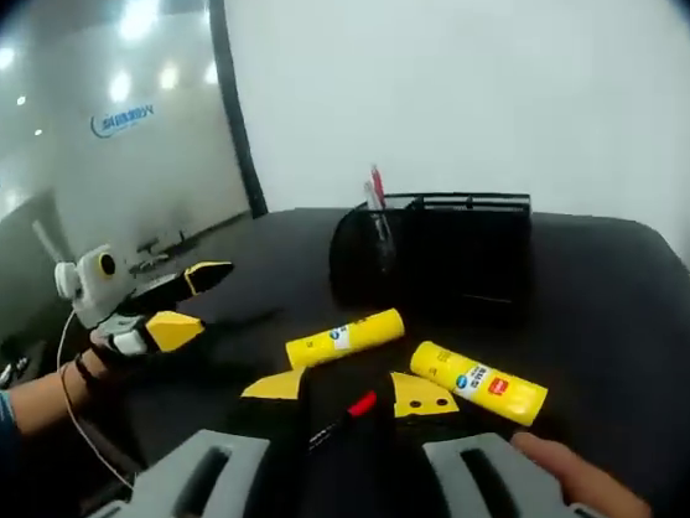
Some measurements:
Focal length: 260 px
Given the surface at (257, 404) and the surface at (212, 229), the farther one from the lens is the surface at (212, 229).
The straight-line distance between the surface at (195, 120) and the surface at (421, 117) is 78.0 centimeters.
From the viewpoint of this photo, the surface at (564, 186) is 38.6 centimeters away.
